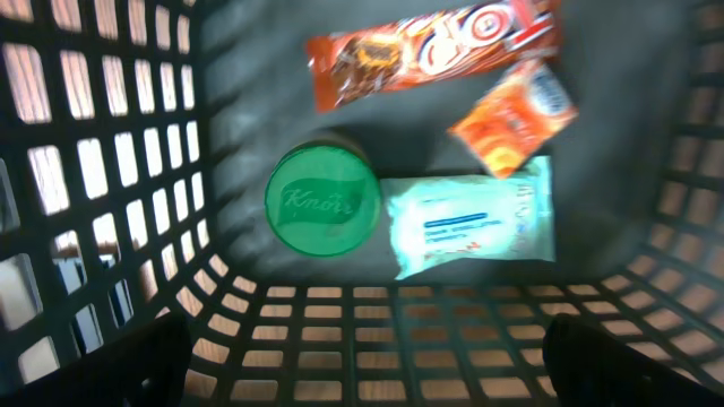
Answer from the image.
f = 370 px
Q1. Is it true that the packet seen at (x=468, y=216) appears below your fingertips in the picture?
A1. No.

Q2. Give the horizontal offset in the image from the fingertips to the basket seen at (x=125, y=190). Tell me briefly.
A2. 4.7 in left.

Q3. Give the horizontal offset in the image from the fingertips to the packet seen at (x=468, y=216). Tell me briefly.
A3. 3.1 in right.

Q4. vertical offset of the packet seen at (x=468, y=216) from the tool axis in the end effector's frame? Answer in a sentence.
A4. It's 2.3 in down.

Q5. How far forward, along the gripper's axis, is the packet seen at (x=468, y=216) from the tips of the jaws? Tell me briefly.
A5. Something like 6.9 in.

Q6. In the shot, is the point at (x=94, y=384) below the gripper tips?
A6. Yes.

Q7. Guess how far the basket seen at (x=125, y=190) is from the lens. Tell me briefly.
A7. Looks like 7.3 in.

